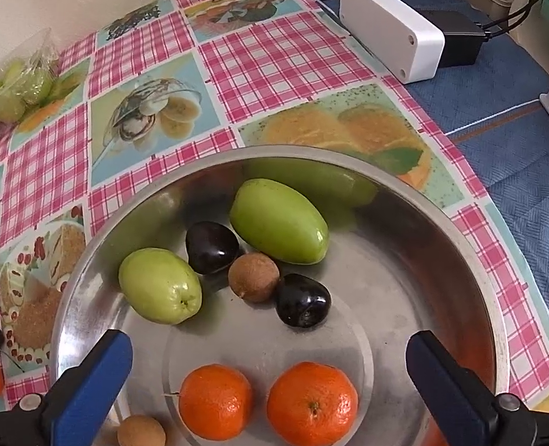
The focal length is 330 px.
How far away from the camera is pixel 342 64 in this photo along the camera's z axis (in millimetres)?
240

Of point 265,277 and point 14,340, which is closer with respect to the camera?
point 265,277

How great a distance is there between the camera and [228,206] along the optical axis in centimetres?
18.4

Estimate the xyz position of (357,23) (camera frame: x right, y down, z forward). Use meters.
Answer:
(0.074, -0.177, 0.241)

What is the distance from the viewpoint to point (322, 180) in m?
0.17

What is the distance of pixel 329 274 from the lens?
0.555 ft

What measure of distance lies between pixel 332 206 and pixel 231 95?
0.13 m

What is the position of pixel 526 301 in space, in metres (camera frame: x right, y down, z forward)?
(0.147, 0.043, 0.143)

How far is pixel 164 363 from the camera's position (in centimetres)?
16.1

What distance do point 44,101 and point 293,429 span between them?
415 millimetres

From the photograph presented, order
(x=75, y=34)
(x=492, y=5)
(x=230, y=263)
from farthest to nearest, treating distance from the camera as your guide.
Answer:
(x=75, y=34) > (x=492, y=5) > (x=230, y=263)

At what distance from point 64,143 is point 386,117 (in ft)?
0.92

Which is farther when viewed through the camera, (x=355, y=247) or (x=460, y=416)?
(x=355, y=247)

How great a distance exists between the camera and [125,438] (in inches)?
5.07

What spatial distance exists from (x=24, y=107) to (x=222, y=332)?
1.186ft

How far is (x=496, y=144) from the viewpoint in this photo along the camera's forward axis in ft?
0.62

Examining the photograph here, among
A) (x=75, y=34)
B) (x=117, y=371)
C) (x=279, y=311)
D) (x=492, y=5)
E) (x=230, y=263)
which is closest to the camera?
(x=117, y=371)

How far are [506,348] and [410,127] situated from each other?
15.3cm

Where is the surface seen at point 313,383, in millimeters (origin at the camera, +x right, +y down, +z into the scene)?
(16, 64, 119)

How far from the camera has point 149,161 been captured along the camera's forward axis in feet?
0.73

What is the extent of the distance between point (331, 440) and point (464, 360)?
0.241 ft

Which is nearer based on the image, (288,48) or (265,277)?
(265,277)

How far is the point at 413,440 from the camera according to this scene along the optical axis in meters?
0.12
